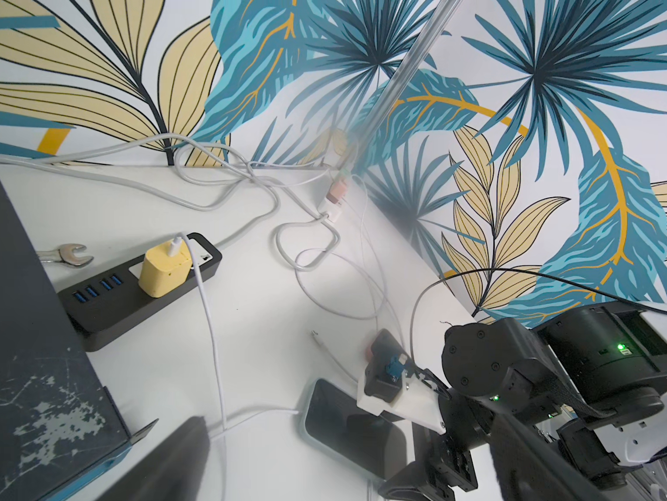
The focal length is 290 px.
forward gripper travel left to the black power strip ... 15.6cm.
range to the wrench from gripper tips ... 34.8cm.
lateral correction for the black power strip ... Left.
